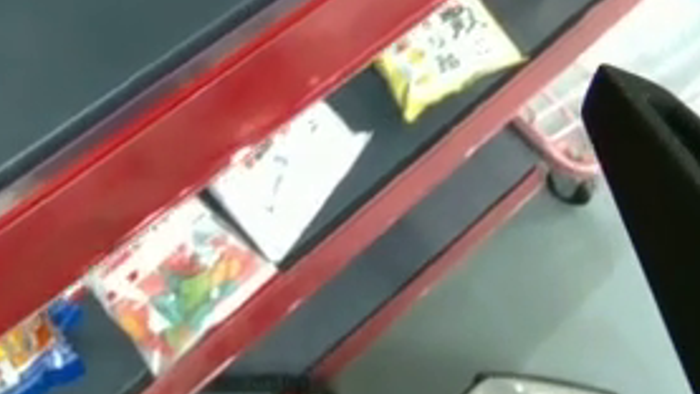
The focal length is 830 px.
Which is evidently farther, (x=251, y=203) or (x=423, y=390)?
(x=423, y=390)

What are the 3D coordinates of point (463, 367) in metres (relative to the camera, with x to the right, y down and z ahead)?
(0.155, 0.240, 1.249)

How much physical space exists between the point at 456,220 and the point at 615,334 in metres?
0.329

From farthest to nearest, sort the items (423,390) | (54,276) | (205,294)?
(423,390) → (205,294) → (54,276)

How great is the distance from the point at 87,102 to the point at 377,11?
0.112 m

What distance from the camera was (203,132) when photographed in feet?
0.886

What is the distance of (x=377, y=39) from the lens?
309mm

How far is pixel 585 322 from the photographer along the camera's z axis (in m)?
1.318

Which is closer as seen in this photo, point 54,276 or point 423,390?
point 54,276

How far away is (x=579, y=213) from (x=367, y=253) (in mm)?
417

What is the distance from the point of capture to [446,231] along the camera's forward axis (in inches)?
46.04

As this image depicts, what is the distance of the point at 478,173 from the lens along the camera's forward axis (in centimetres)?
120.6

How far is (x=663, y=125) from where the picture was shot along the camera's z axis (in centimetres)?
11.6

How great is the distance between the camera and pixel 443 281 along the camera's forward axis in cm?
128.4

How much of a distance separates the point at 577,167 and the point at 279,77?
102.5cm

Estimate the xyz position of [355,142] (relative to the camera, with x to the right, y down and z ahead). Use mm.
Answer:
(2, -47, 719)

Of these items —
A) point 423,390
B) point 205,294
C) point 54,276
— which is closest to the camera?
point 54,276

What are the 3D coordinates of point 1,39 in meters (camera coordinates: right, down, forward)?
(-0.113, -0.051, 0.253)

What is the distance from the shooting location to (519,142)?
4.064 feet

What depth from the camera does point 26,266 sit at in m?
0.243

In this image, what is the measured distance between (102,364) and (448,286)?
0.747 m

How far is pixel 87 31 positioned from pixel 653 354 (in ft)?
3.996
